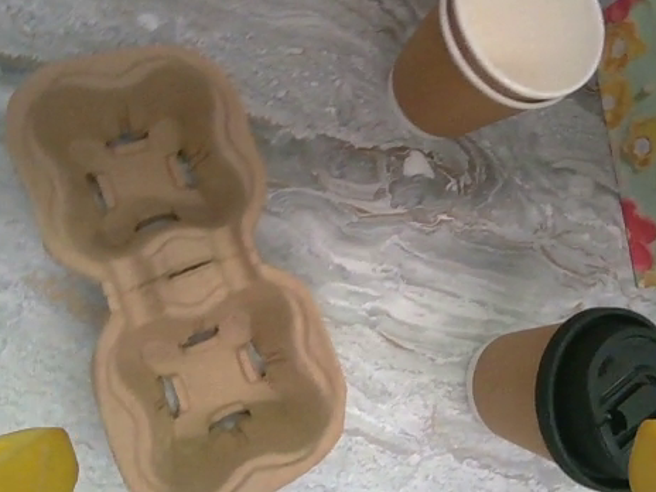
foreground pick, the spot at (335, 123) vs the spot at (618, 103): the spot at (335, 123)
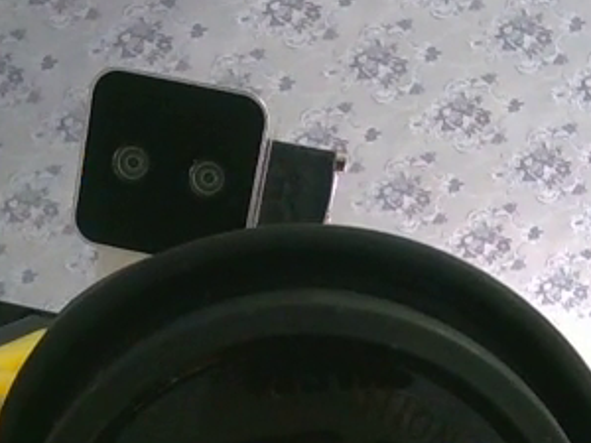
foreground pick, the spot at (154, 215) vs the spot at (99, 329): the spot at (99, 329)
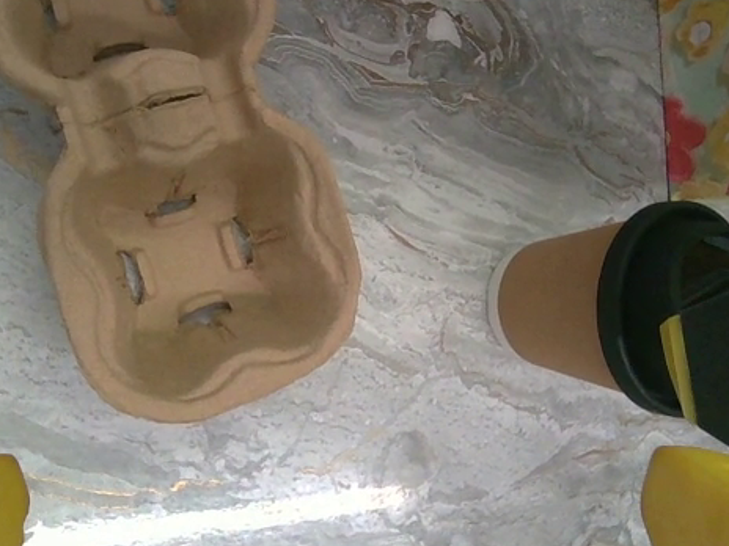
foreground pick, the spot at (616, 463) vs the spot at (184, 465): the spot at (184, 465)
